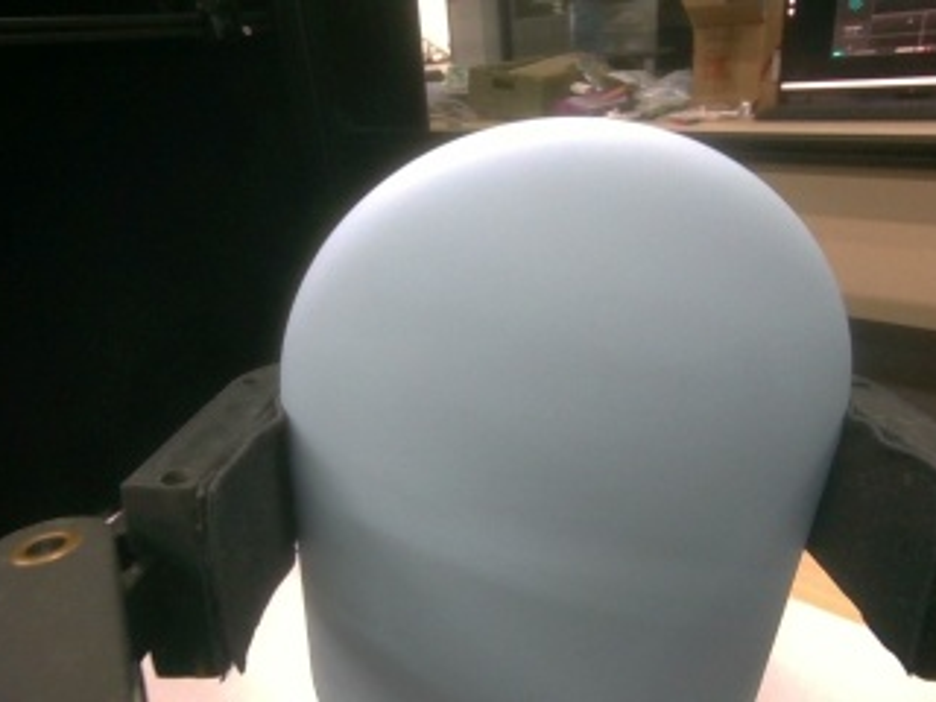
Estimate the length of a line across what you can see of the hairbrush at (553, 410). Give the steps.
True size ≈ 7.2 cm
Opposite edges: (288, 410), (843, 410)
Size in pixels = 843 - 288 = 555 px
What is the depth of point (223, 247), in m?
1.337
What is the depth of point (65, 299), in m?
1.097
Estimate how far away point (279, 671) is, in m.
0.359
